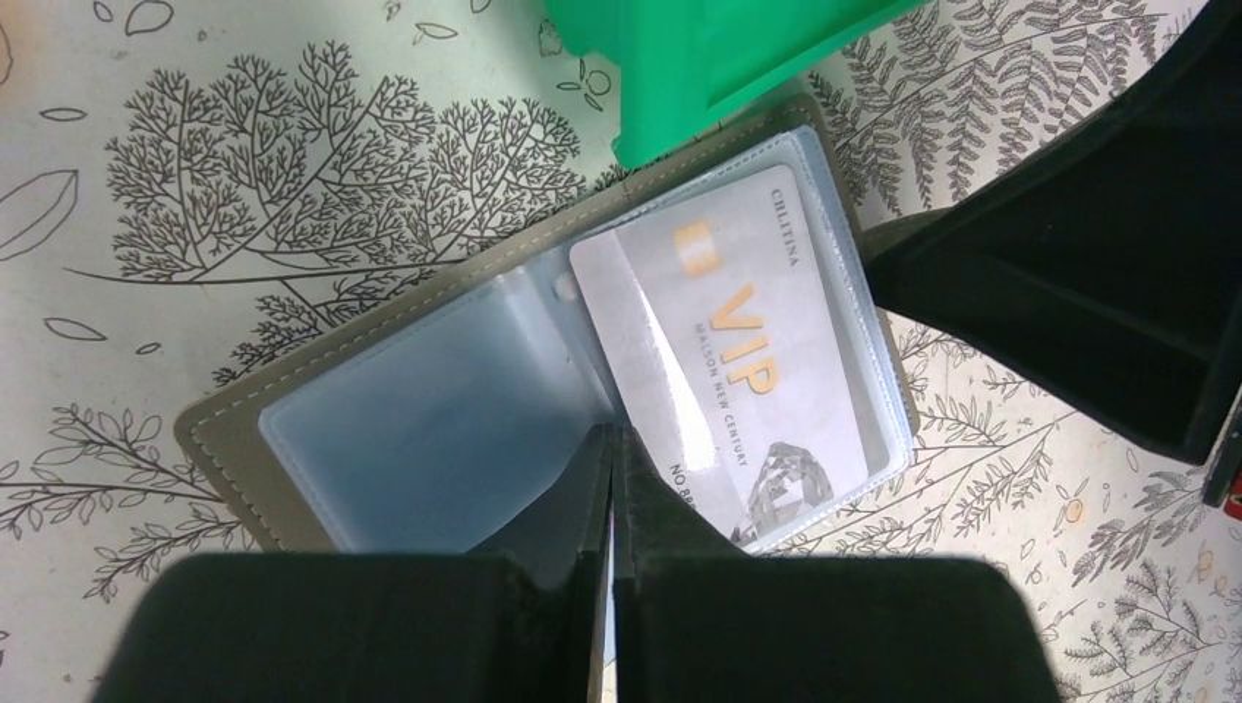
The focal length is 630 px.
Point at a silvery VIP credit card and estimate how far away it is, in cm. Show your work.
Pixel: (700, 286)
Edges: (626, 406), (833, 327)
Apparent size = sqrt((833 - 626)^2 + (406 - 327)^2) = 222 px
Physical size ≈ 5.5 cm
Distance = focal length * physical size / apparent size = 630 * 5.5 / 222 = 15.6 cm
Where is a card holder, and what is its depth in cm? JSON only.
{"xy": [381, 447], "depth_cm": 12.9}
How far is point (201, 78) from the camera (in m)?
0.11
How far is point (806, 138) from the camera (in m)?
0.15
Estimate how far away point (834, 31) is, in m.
0.12
